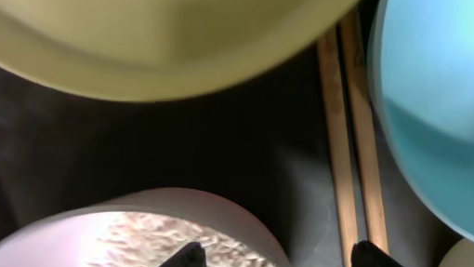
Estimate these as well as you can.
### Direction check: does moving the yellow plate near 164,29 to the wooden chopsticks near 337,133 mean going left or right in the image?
right

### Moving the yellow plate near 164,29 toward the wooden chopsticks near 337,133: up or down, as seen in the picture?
down

